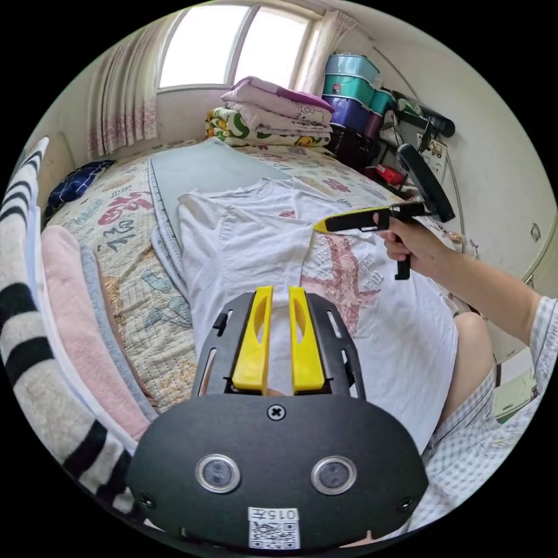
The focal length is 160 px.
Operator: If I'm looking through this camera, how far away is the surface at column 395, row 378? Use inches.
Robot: It's about 12.5 in away.
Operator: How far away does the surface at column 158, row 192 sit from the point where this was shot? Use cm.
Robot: It's 60.2 cm away.
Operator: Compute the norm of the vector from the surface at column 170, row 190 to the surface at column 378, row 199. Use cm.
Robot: approx 151.1 cm
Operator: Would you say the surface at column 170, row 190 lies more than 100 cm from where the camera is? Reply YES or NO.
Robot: NO.
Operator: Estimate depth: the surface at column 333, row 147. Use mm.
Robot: It's roughly 2059 mm from the lens.
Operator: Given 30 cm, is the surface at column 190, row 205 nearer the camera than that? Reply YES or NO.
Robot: NO.
